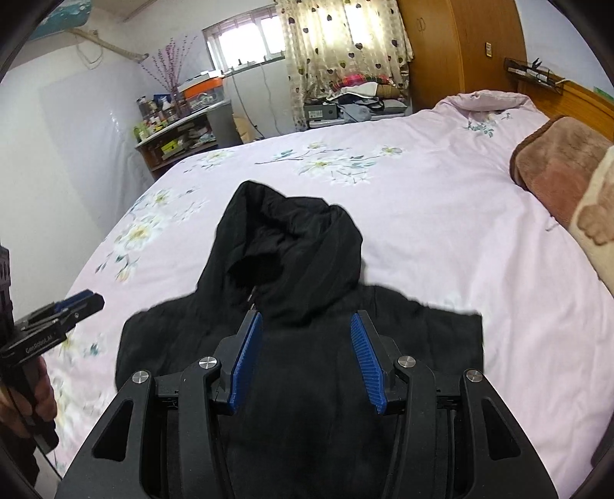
Nearer to camera: pixel column 155, row 372, or pixel column 276, row 57?
pixel column 155, row 372
Nearer to camera: pixel column 109, row 229, or pixel column 330, row 233?
pixel column 330, row 233
Nearer to camera: pixel column 231, row 303, or pixel column 271, row 192?
pixel column 231, row 303
Tell me the distance between the camera and pixel column 421, row 232.
about 15.1 inches
What's the as-the-crow-flies distance from pixel column 231, row 303 to pixel column 155, row 372?
about 6.2 inches
how far pixel column 109, row 229 from pixel column 421, row 232
about 65.6 inches
